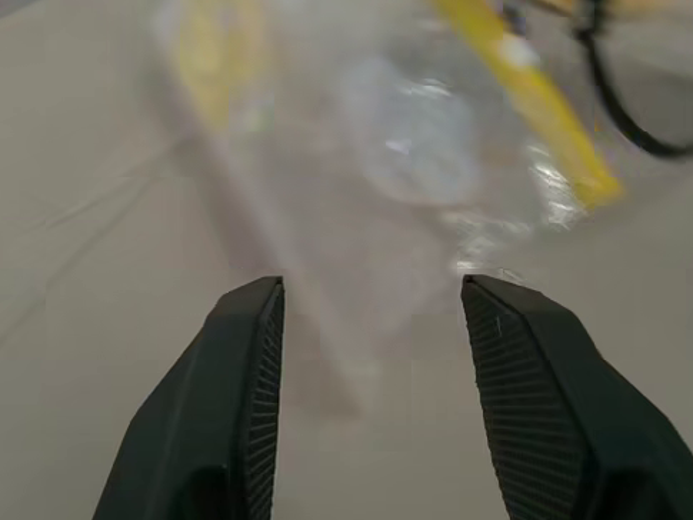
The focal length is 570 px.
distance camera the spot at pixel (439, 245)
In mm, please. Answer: 239 mm
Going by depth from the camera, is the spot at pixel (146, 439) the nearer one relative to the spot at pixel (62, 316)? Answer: Yes
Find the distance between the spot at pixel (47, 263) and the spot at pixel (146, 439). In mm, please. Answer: 212 mm
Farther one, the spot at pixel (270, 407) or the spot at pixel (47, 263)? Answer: The spot at pixel (47, 263)
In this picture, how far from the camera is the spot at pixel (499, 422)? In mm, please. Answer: 84 mm
